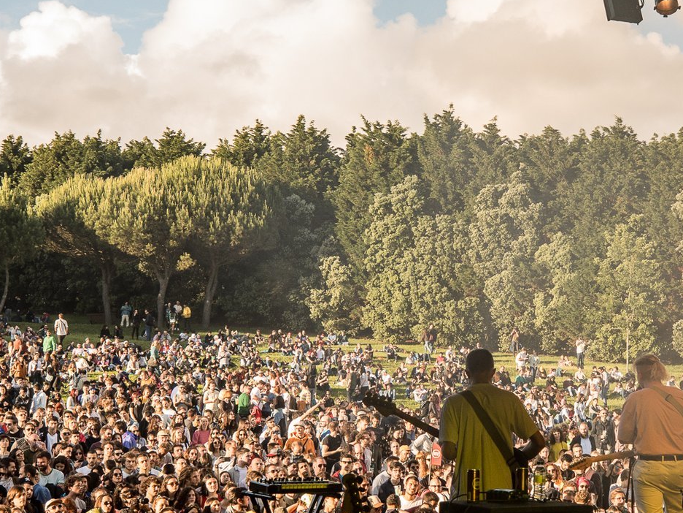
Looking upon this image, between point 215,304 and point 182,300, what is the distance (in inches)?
44.4

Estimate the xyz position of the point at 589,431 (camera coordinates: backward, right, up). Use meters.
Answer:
(-16.01, 3.75, -2.64)

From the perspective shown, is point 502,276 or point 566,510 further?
point 502,276

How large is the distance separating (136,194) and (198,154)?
7.92 meters

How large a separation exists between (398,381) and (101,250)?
1443cm

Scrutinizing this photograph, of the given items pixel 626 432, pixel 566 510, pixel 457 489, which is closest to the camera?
pixel 566 510

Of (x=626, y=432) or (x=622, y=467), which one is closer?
(x=626, y=432)

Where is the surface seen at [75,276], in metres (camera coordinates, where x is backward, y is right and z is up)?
(-36.31, -9.02, -0.67)

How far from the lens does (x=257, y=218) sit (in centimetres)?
3575

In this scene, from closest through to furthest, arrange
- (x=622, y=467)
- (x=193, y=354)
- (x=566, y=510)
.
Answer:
1. (x=566, y=510)
2. (x=622, y=467)
3. (x=193, y=354)

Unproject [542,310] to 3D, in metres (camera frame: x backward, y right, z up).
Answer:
(-32.04, 6.09, -1.62)

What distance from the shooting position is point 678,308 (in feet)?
102

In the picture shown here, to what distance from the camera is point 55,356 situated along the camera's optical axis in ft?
67.9

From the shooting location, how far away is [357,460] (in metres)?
10.3

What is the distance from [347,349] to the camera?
1290 inches

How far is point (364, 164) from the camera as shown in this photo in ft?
130

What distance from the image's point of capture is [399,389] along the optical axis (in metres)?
23.9

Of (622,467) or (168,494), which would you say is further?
(622,467)

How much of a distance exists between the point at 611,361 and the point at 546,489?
21928 mm

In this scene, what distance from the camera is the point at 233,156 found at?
42334 mm

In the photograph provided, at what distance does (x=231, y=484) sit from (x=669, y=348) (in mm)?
23948

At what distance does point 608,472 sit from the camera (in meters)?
6.40

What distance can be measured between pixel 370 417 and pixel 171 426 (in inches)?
98.4
